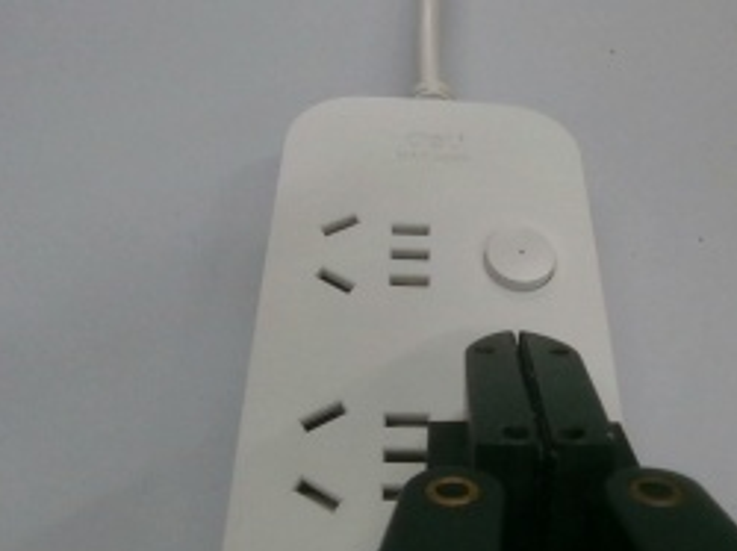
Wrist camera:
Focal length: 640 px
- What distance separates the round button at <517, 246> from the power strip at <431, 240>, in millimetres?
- 17 mm.
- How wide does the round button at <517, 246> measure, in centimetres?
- 1.4 cm.
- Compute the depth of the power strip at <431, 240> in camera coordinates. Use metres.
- 0.130 m.
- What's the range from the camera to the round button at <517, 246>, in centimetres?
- 12.9 cm.
